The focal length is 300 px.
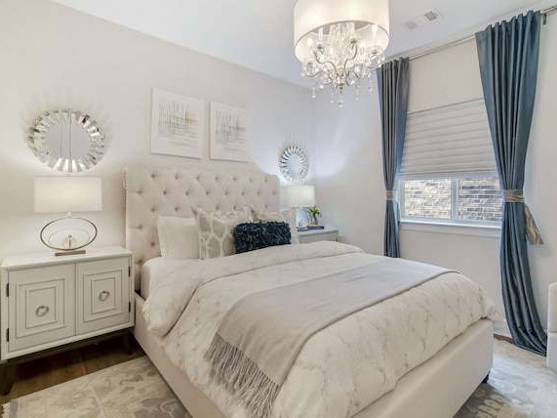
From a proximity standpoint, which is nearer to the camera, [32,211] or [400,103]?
[32,211]

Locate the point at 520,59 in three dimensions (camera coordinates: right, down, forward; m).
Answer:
(2.01, -1.24, 2.49)

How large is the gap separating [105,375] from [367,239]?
116 inches

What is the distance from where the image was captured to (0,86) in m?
2.14

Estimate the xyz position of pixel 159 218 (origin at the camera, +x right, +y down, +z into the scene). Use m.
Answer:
(-1.03, 0.08, 2.58)

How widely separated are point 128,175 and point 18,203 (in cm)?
78

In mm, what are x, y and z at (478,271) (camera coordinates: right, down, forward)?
(1919, 604, 2883)

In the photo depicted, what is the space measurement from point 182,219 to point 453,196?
2.71m

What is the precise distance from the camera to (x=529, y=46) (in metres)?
2.45

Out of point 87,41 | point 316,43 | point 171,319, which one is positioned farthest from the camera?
point 87,41

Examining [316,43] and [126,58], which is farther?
[126,58]

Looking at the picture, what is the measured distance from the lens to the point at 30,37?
2.25 m

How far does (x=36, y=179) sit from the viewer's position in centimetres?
202

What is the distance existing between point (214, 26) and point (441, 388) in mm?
3130

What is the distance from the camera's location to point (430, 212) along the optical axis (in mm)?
3307

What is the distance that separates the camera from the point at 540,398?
1.81 m

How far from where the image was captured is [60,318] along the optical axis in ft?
6.61

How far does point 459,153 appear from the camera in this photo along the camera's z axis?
298 centimetres

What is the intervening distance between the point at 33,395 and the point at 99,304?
597mm

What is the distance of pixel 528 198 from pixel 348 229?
6.08 ft

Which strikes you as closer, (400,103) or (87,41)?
(87,41)

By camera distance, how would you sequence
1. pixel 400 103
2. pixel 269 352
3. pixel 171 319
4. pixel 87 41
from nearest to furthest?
pixel 269 352
pixel 171 319
pixel 87 41
pixel 400 103

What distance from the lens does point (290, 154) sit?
399cm
